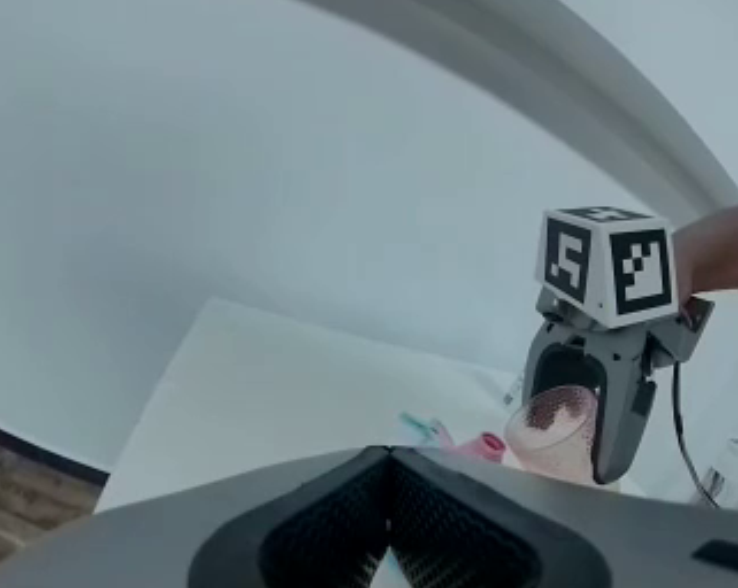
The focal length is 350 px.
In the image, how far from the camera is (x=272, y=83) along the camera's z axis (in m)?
0.559

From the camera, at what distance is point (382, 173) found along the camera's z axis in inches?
25.40

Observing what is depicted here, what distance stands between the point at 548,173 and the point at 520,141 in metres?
0.102

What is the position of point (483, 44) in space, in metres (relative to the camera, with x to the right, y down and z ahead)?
(0.225, -0.499, 0.577)

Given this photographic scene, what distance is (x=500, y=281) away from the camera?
0.768m

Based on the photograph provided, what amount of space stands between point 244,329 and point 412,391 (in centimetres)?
31.0

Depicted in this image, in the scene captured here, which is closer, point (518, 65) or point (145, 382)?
point (518, 65)

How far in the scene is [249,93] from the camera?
0.558 metres

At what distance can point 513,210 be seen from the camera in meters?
0.712

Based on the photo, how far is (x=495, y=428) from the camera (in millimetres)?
574

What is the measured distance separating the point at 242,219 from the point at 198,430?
0.413 meters

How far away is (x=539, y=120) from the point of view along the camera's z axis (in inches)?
25.50

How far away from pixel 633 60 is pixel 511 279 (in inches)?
20.91

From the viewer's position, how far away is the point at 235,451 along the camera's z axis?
345 millimetres

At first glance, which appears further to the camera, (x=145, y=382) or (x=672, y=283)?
(x=145, y=382)

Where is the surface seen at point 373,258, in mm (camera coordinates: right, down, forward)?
(9, -73, 704)

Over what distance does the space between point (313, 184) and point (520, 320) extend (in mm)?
584

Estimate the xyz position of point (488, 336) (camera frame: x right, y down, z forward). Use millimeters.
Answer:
(292, 106, 819)

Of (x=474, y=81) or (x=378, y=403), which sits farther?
(x=474, y=81)

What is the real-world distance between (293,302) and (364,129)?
0.370 metres

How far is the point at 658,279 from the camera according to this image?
0.541ft
